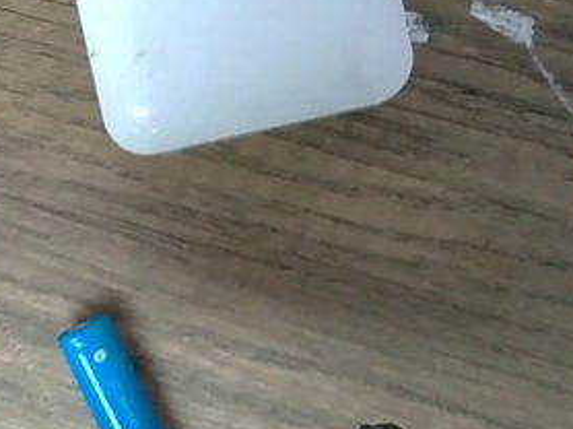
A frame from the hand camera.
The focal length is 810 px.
Estimate depth: the point at column 170, row 427. Give it in mm. Format: JSON
Answer: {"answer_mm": 150}
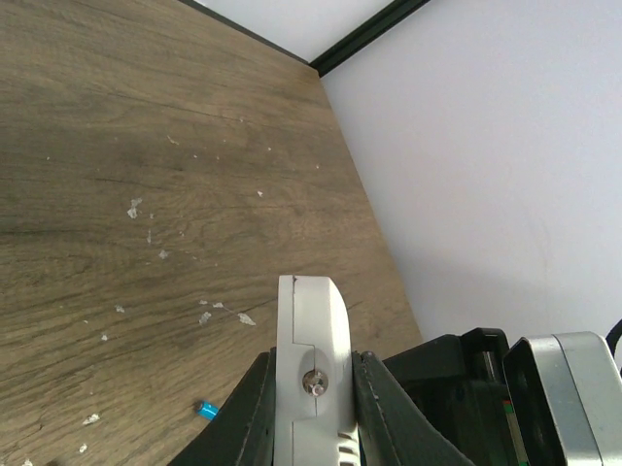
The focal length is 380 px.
Estimate depth: the point at column 376, row 407. Give it in mm. Format: JSON
Answer: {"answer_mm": 69}
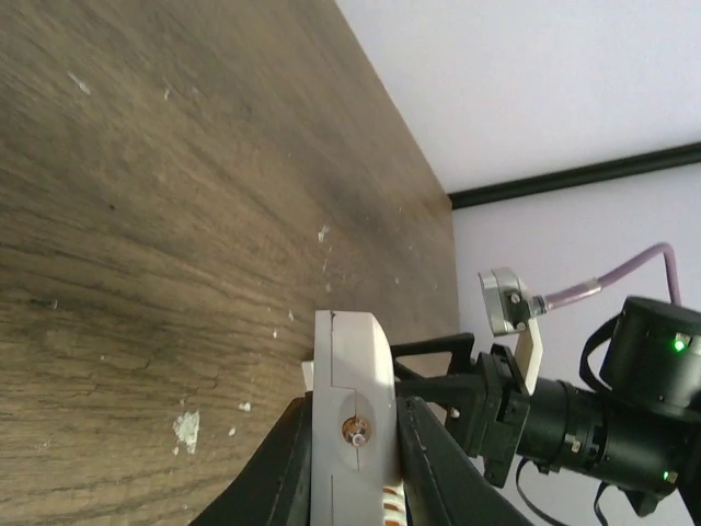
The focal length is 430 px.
Estimate depth: the point at column 9, row 420. Give it in mm. Format: JSON
Answer: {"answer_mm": 144}
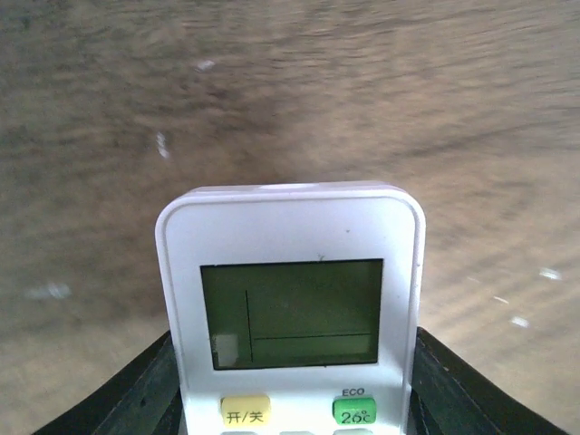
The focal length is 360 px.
Estimate depth: the point at column 559, row 131. Give it in mm. Format: JSON
Answer: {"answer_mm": 131}
